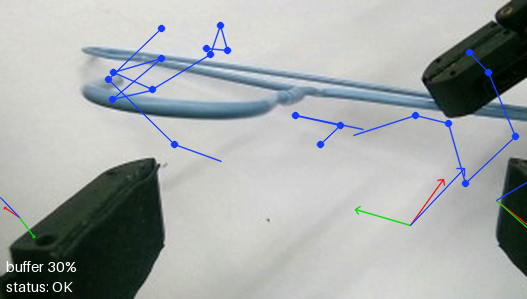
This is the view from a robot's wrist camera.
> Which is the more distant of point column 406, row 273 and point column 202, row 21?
point column 202, row 21
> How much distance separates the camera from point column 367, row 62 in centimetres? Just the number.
32.6
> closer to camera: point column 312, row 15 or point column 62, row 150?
point column 62, row 150
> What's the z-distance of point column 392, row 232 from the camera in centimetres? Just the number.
21.2
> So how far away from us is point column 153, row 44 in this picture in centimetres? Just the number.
32.7
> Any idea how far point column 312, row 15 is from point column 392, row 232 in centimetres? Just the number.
24.6
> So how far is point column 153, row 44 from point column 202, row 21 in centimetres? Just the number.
5.5
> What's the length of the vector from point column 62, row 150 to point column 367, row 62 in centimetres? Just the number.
24.5
